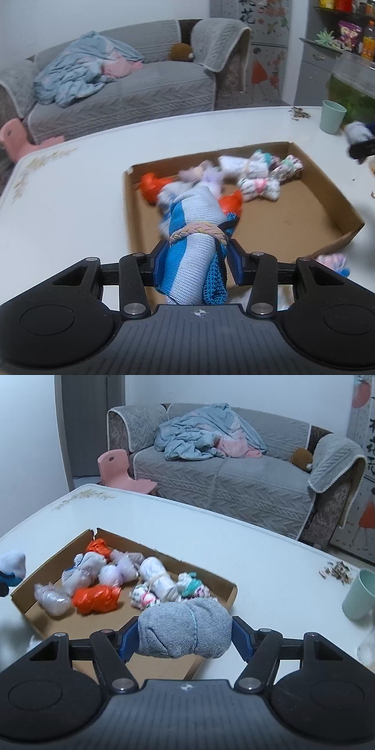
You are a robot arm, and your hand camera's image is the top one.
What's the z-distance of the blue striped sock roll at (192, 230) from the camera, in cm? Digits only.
12.2
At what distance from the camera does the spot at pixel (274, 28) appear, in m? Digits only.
1.047
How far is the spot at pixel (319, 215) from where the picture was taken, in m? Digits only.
0.303
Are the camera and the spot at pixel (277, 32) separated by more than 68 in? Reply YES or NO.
NO
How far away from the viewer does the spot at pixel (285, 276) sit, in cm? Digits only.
8.6
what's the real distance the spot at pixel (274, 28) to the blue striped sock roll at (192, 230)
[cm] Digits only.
152.0
